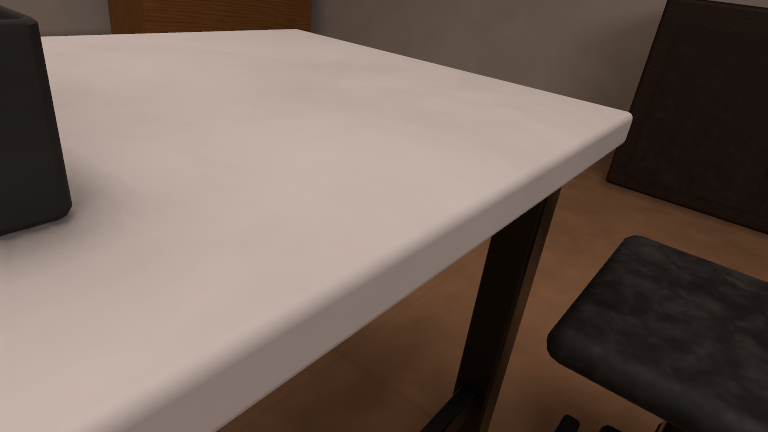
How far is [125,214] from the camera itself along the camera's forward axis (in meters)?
0.30

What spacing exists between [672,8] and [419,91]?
6.808ft

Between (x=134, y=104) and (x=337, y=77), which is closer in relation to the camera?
(x=134, y=104)

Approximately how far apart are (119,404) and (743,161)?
2.63 m

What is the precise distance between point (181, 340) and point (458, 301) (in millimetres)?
1360

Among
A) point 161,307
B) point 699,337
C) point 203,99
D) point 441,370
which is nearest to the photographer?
point 161,307

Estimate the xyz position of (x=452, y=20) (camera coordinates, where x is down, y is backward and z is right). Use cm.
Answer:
(-149.6, -382.2, 52.4)

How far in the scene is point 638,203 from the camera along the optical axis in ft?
7.86

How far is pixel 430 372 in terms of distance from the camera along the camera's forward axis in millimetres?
1244

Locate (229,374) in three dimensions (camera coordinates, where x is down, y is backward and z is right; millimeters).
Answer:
(70, -220, -68)

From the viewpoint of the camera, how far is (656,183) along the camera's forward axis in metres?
2.44

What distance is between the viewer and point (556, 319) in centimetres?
149.9

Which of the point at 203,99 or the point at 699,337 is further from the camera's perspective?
the point at 699,337

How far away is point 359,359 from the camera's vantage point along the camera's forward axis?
4.119ft

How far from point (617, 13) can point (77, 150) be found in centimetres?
344.6

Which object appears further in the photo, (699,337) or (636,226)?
(636,226)

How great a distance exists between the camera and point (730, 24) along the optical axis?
208.9cm

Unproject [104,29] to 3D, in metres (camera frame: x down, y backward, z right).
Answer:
(-1.449, -3.881, -2.172)

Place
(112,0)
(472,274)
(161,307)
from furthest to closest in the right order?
(112,0) > (472,274) > (161,307)

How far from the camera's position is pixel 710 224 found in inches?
89.41

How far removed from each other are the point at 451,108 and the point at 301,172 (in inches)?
11.62

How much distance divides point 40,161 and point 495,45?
3.75 metres

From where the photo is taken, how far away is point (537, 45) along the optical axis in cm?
348.4
